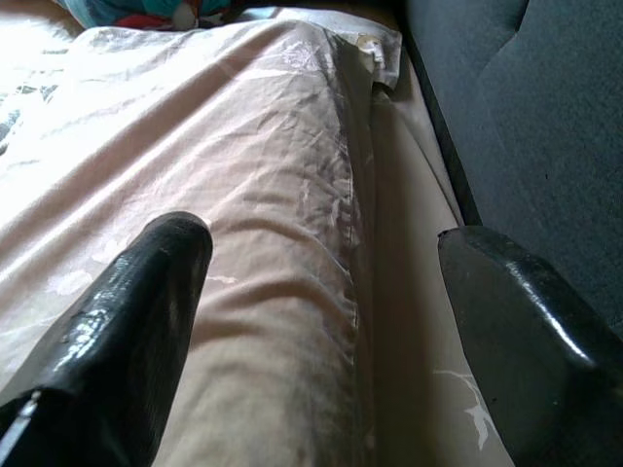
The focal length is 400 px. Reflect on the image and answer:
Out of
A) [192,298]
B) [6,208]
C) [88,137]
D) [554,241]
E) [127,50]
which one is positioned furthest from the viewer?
[127,50]

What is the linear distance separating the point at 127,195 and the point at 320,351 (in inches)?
7.95

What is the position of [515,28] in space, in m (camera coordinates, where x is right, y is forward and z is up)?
(0.171, 0.322, 0.168)

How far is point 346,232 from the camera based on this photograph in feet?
0.972

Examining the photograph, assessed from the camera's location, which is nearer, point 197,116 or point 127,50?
point 197,116

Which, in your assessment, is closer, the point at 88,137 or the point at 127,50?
the point at 88,137

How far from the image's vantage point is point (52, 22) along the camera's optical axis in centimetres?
73.9

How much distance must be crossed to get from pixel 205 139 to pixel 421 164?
276 millimetres

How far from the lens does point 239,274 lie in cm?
24.3

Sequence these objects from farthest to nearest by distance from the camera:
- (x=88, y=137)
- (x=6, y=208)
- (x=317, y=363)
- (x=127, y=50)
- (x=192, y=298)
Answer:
1. (x=127, y=50)
2. (x=88, y=137)
3. (x=6, y=208)
4. (x=317, y=363)
5. (x=192, y=298)

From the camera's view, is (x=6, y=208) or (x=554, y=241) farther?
(x=6, y=208)

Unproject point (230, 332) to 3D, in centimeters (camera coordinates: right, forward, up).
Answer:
(-4.5, 21.7, -5.7)

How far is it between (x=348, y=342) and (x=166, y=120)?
0.893 feet

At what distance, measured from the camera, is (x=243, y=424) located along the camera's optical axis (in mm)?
184

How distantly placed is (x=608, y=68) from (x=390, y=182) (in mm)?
265

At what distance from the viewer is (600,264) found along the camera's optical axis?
22.6 centimetres

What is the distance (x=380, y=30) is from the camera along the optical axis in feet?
2.140

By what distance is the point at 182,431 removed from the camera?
0.599 ft

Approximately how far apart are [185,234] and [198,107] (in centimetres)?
33.1

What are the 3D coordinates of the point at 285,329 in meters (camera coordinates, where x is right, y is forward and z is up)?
(-0.014, 0.220, -0.056)

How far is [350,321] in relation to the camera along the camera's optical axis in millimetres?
250

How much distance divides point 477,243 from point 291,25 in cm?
44.8

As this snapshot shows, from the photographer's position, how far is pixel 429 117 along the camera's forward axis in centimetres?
56.2
